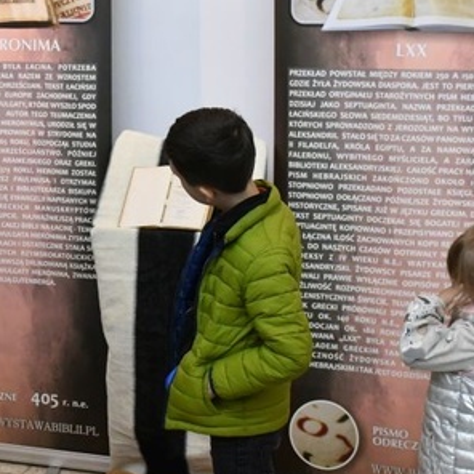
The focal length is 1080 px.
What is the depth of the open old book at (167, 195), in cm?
313.5
